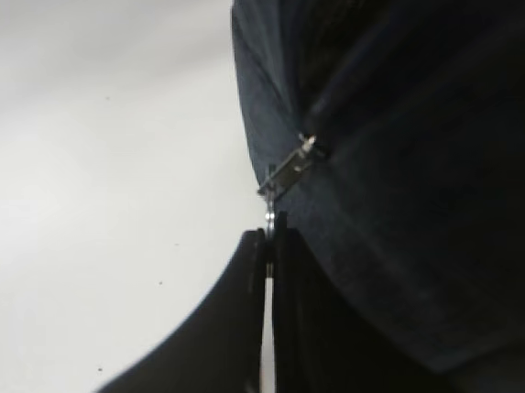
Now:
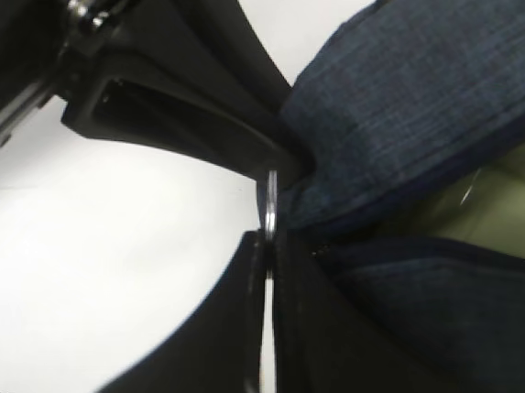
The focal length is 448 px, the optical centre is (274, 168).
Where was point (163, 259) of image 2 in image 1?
[68, 108]
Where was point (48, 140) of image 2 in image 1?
out of view
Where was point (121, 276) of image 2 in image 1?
[5, 124]
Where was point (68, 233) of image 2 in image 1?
out of view
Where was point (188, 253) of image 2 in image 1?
[105, 102]
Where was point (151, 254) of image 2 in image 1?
[52, 99]
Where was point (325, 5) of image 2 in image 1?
out of view
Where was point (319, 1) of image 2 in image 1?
out of view
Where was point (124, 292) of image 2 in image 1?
[6, 145]
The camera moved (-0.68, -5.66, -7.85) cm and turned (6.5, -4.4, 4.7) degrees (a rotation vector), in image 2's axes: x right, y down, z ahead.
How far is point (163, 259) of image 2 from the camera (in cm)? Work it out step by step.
Same point in image 1: (68, 108)
Lens distortion: small
With the camera's turn undone = (68, 108) rotated by (-6.5, 4.4, -4.7) degrees = (108, 175)
Parallax in y = 175 − 259 = -84 px
Pixels from centre = 175 − 168 = 7 px
Depth = (focal length × move down − pixels from centre × move ahead) ÷ parallax = (448 × (-5.66) − 7 × (-7.85)) ÷ (-84) = (-2535.68 − (-54.95)) ÷ (-84) = -2480.73 ÷ (-84) = 29.5 cm
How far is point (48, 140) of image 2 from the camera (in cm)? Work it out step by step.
Same point in image 1: out of view, so can't triangulate
Estimated depth ≈ 36.9 cm
